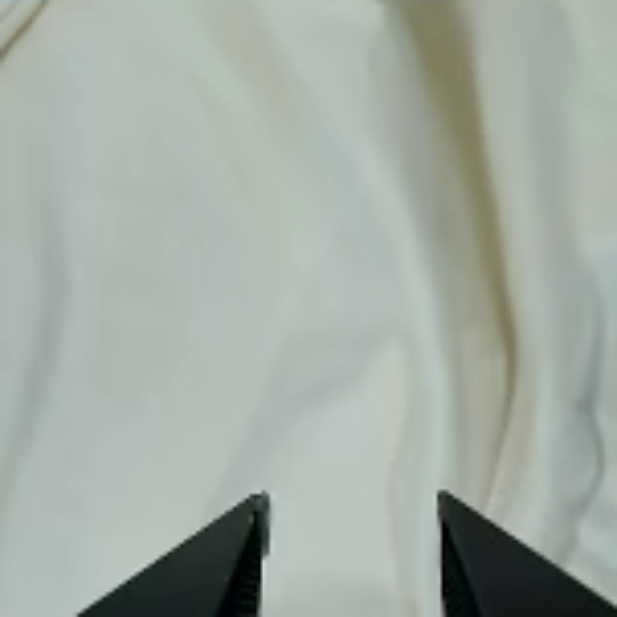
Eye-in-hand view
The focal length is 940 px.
What's the range from the camera to the spot at column 500, row 398? -> The estimated depth of the spot at column 500, row 398 from the camera is 35.4 cm.
From the camera, how far is the spot at column 104, row 83? -> The spot at column 104, row 83 has a depth from the camera of 40.2 cm.
What is the direct line distance between the spot at column 373, row 345 and the spot at column 386, row 492? -> Measured point to point, the spot at column 373, row 345 and the spot at column 386, row 492 are 6.2 cm apart.
What distance is the spot at column 18, row 177 from the camera at? -> The spot at column 18, row 177 sits 41.2 cm from the camera.
How far apart are the spot at column 194, row 512 and the spot at column 104, row 83 in real space, point to point? -> A straight line from the spot at column 194, row 512 to the spot at column 104, row 83 would be 18.5 cm long.
Is distance camera to the spot at column 218, row 91 smaller than 66 cm? -> Yep.
